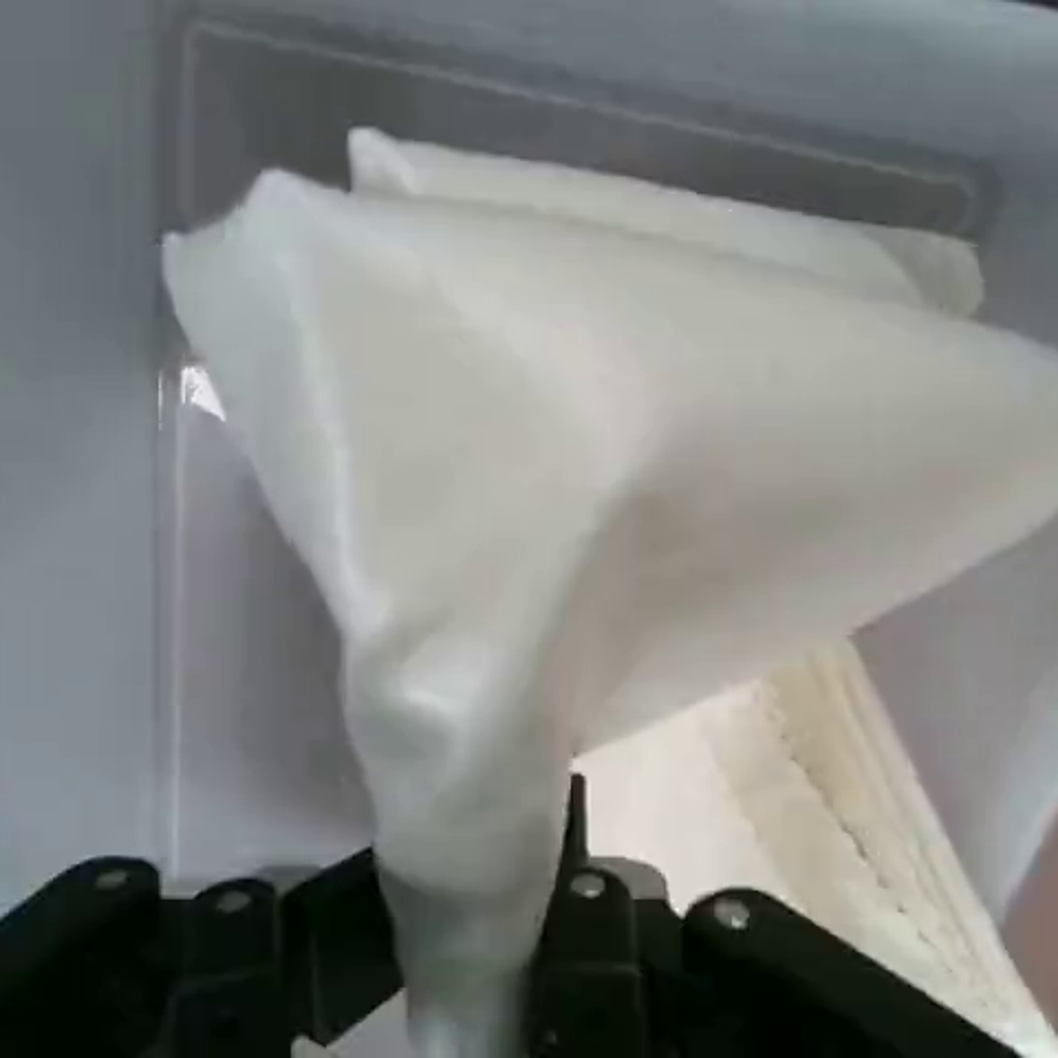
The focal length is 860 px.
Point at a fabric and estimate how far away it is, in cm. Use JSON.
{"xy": [583, 468], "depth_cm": 12.9}
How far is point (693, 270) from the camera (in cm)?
13.9
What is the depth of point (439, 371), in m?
0.129
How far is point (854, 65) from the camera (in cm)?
17.1
